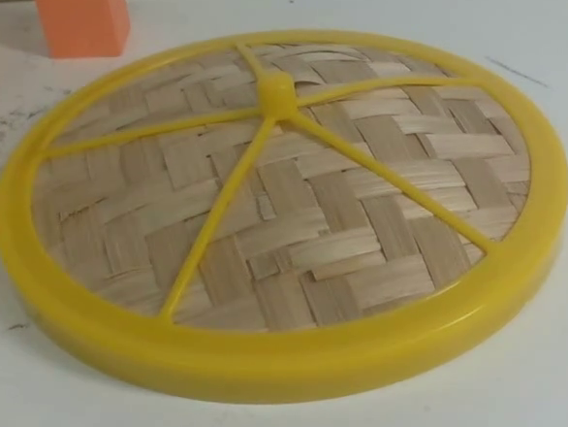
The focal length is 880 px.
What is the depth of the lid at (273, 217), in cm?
32.8
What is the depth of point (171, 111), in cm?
36.5
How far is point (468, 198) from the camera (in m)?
0.321
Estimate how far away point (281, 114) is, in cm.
34.4
